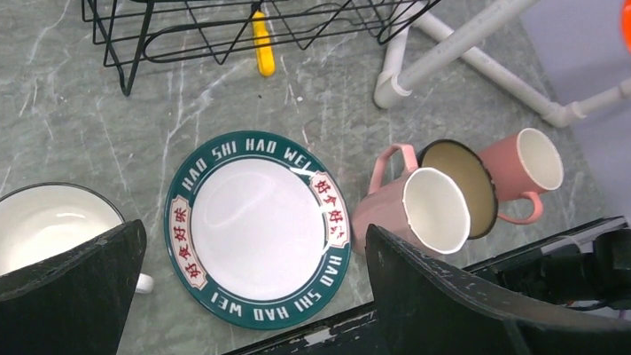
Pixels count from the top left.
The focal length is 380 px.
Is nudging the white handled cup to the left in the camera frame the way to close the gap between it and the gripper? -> no
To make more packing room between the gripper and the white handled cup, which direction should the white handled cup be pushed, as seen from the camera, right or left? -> left
